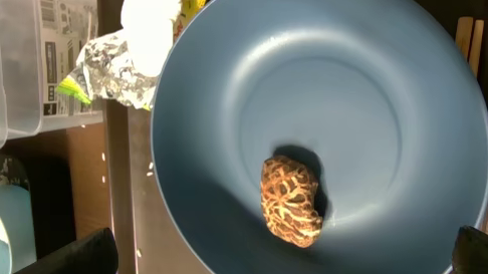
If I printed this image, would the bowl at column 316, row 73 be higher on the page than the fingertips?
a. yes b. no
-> a
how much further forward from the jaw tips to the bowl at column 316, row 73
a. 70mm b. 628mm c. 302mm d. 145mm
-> d
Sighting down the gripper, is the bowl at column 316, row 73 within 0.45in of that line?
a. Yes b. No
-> b
